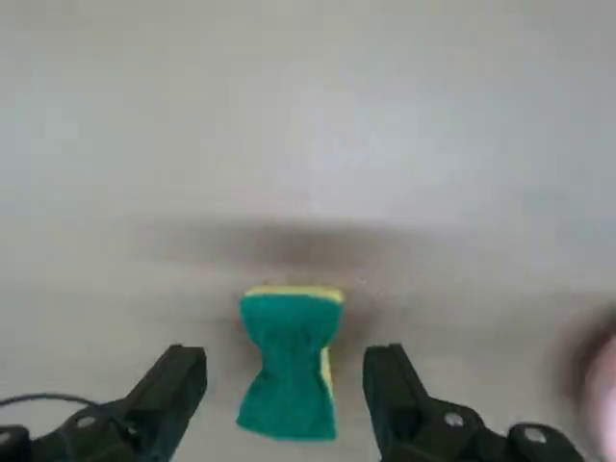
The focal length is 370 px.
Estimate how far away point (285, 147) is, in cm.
26.0
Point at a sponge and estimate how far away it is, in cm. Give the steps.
Position in the image: (289, 368)
Endpoints: (289, 439), (291, 286)
Apparent size = √((291 − 289)² + (439 − 286)²) = 153 px
True size ≈ 10.1 cm
Depth = focal length × true size / apparent size = 370 × 10.1 / 153 = 24.4 cm
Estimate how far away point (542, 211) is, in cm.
25.0
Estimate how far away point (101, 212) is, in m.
0.276
